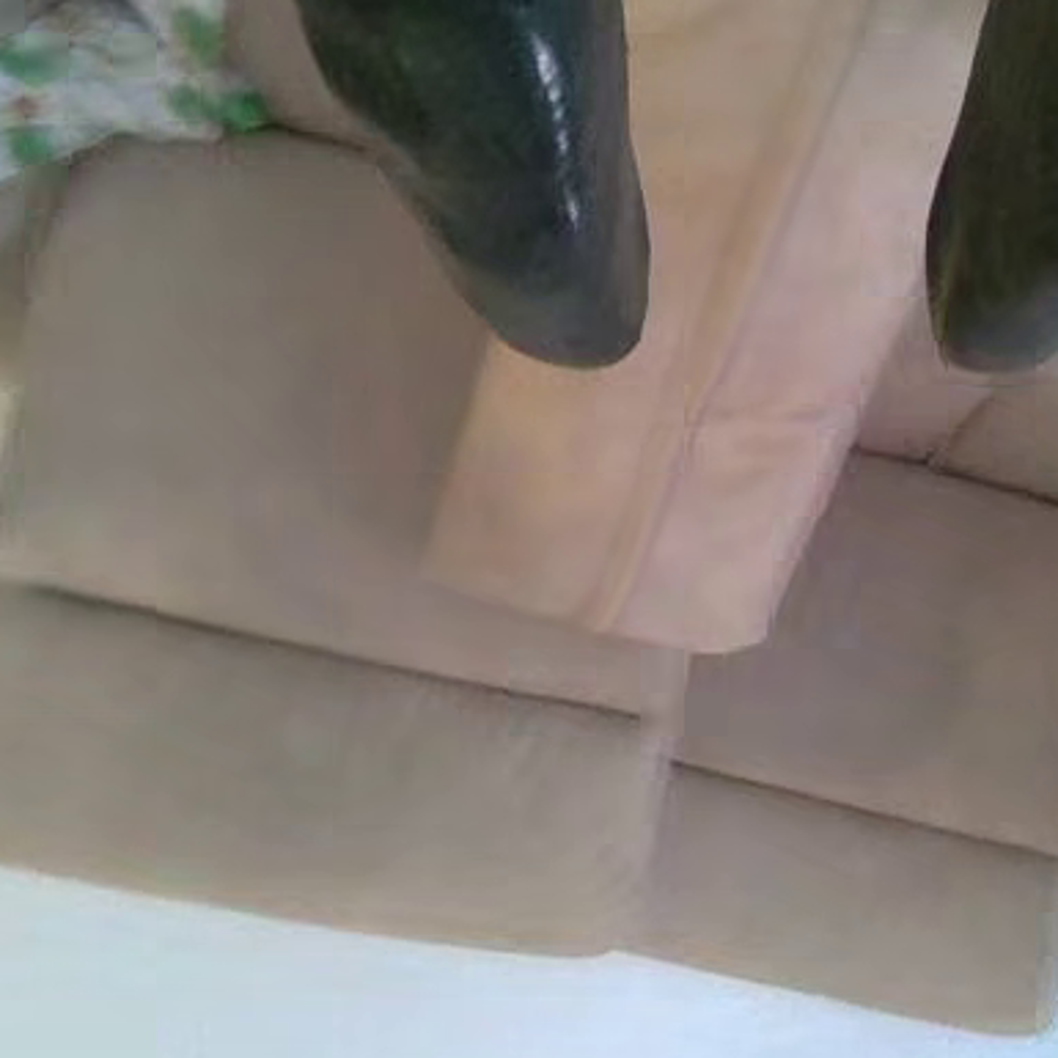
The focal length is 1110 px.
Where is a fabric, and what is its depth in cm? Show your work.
Location: (114, 746)
Endpoints: (255, 911), (310, 656)
Apparent span = sqrt((310 - 255)^2 + (911 - 656)^2) = 261 px
Physical span: about 19.8 cm
Depth = focal length * physical span / apparent span = 1110 * 19.8 / 261 = 84.2 cm
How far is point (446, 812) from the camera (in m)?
0.86
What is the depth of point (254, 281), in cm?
87.2
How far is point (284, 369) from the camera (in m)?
0.87
